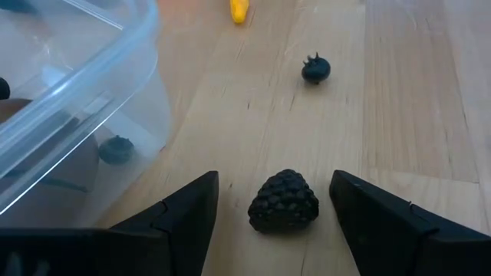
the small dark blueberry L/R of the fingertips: right
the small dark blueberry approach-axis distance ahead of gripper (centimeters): 4.2
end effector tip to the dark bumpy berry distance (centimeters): 1.6
